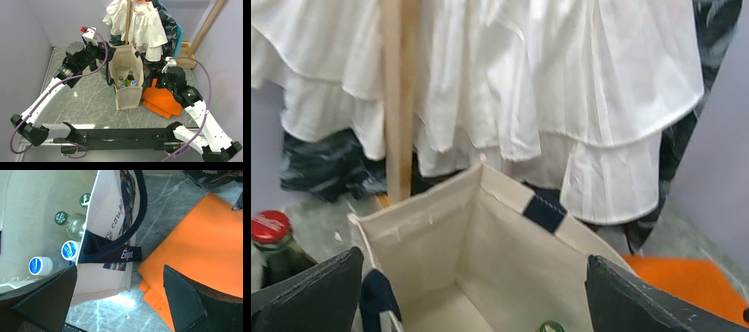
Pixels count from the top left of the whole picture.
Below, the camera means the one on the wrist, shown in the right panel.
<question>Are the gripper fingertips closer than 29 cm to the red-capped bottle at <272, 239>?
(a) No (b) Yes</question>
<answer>(b)</answer>
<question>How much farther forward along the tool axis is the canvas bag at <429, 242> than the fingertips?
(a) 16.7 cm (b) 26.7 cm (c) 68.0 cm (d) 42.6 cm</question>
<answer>(a)</answer>
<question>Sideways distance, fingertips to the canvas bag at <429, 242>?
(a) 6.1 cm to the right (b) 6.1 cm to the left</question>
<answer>(b)</answer>
